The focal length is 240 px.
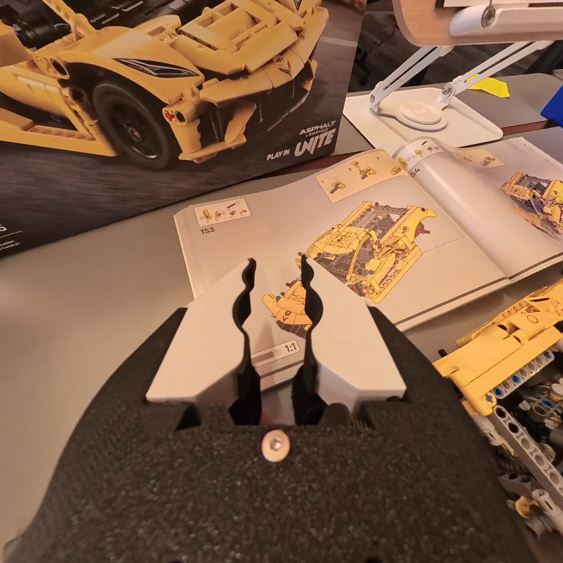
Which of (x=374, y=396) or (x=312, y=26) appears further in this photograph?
(x=312, y=26)

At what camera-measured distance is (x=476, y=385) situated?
0.441 feet

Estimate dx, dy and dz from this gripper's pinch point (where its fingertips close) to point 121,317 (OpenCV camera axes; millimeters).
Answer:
(-127, 43, 36)

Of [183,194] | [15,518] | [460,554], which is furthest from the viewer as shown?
[183,194]

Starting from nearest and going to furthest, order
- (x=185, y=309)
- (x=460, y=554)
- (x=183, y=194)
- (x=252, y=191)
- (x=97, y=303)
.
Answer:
(x=460, y=554)
(x=185, y=309)
(x=97, y=303)
(x=183, y=194)
(x=252, y=191)

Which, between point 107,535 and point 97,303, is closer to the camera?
point 107,535

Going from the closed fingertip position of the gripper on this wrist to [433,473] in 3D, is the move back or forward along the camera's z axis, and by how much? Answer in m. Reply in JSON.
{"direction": "back", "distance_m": 0.107}

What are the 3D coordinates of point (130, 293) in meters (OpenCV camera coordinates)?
(-0.127, 0.010, 0.199)

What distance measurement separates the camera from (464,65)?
2.058 m

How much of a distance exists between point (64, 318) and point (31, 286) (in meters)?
0.046

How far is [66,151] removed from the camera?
173 millimetres

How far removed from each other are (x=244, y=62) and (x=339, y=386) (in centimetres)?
24.1

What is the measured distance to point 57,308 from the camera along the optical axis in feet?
0.618

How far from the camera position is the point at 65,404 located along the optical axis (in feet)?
0.515

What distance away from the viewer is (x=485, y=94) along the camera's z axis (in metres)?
0.434

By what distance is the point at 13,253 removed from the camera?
0.205 meters

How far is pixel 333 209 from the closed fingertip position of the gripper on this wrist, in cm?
12.6

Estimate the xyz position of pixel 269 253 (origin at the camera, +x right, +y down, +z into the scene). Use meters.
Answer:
(-0.012, -0.026, 0.224)

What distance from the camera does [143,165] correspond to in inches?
8.10

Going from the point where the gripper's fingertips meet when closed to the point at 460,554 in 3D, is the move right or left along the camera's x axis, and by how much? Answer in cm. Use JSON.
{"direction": "right", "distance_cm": 2.8}

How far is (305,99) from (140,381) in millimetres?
277

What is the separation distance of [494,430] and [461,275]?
0.118 metres

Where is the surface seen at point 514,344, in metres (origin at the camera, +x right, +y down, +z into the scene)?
(0.146, 0.039, 0.148)

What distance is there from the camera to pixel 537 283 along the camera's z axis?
0.230m

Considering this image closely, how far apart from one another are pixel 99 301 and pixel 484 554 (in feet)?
0.791

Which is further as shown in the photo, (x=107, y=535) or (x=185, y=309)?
(x=185, y=309)

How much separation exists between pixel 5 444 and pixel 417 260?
1.056 feet
